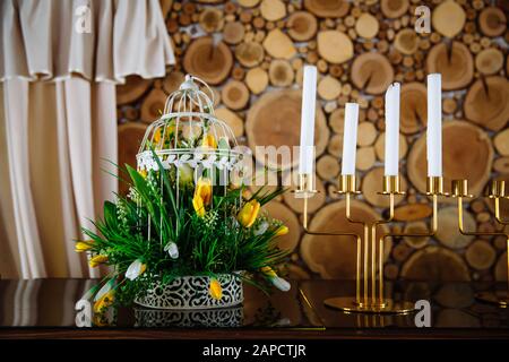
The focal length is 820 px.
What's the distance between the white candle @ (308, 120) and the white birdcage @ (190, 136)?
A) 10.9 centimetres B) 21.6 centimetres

B) 21.6 centimetres

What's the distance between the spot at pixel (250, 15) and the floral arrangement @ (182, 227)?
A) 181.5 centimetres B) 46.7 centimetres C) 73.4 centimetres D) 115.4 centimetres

C) 73.4 centimetres

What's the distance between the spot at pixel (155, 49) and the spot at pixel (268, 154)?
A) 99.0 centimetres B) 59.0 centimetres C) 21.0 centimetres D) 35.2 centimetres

D) 35.2 centimetres

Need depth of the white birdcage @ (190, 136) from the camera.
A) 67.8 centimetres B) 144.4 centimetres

B) 144.4 centimetres

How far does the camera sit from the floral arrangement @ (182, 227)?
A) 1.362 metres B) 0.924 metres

A) 1.362 metres

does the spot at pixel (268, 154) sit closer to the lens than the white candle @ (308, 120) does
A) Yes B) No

B) No

